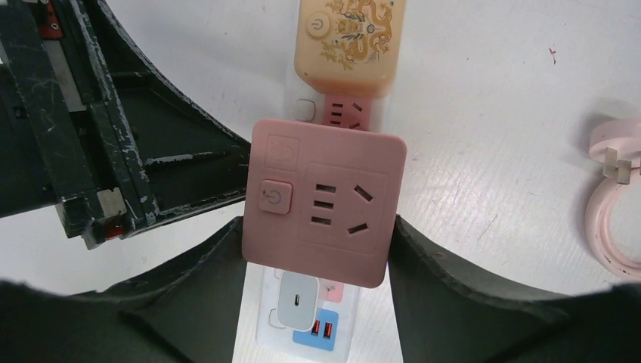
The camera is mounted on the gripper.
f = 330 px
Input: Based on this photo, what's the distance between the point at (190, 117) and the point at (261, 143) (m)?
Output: about 0.046 meters
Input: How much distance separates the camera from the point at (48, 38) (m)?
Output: about 0.112 meters
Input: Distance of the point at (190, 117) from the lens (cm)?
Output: about 14.8 centimeters
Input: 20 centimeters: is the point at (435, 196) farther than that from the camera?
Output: yes
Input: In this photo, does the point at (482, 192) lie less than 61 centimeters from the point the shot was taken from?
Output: yes
